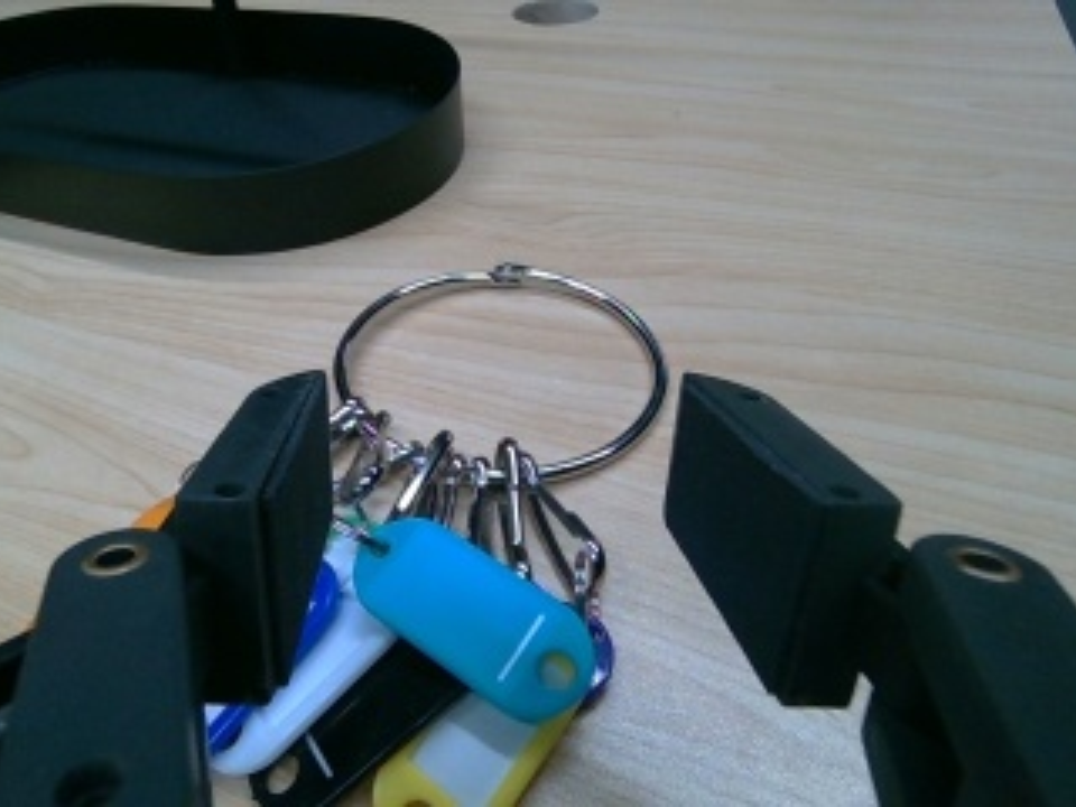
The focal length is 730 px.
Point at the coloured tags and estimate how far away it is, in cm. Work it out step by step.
Pixel: (462, 613)
Opposite edges: (375, 545), (587, 694)
Span in the image = √((587 − 375)² + (694 − 545)²) = 259 px
Actual span ≈ 4.6 cm
Distance = focal length × actual span ÷ span in the image = 730 × 4.6 ÷ 259 = 13.0 cm
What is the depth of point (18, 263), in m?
0.264
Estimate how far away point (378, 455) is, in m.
0.173
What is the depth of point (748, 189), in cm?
26.3
